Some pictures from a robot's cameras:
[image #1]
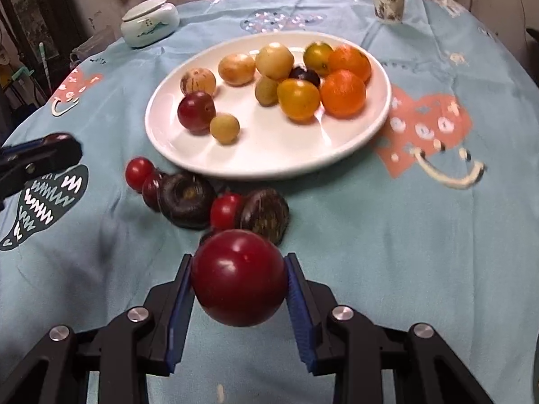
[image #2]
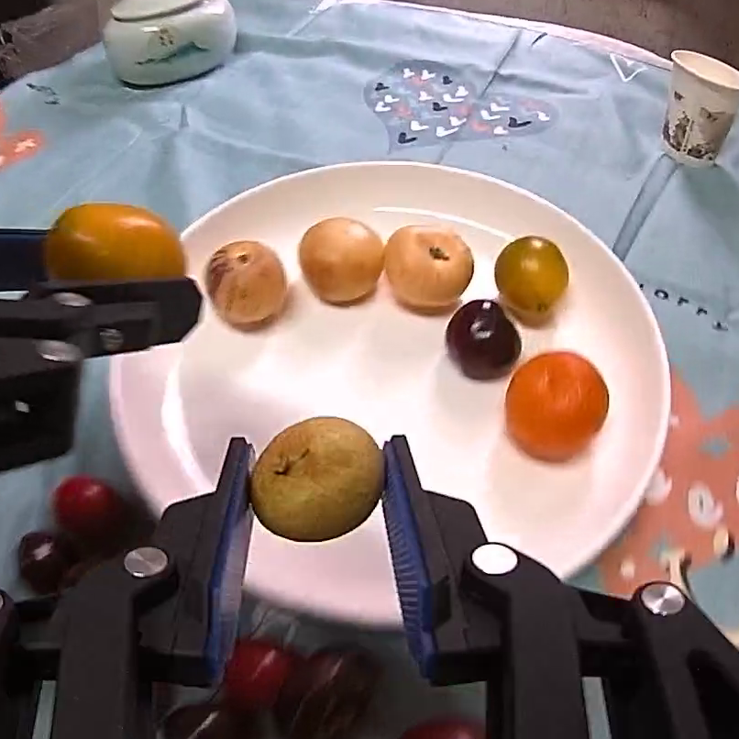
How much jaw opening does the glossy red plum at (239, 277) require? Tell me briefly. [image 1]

My estimate is 0.037 meters.

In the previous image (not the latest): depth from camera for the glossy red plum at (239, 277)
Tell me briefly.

Around 0.092 meters.

